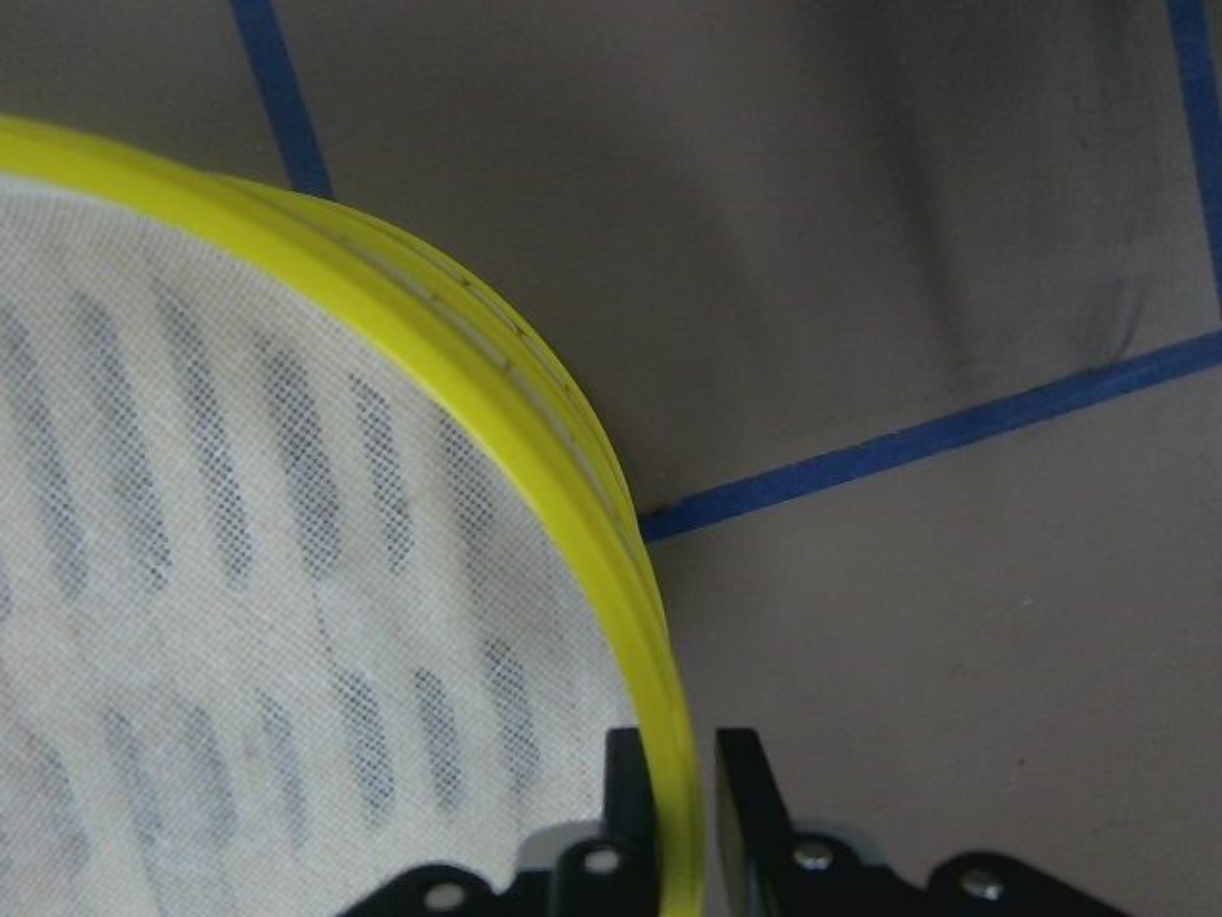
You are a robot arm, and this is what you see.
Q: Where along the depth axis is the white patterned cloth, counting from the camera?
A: around 16 centimetres
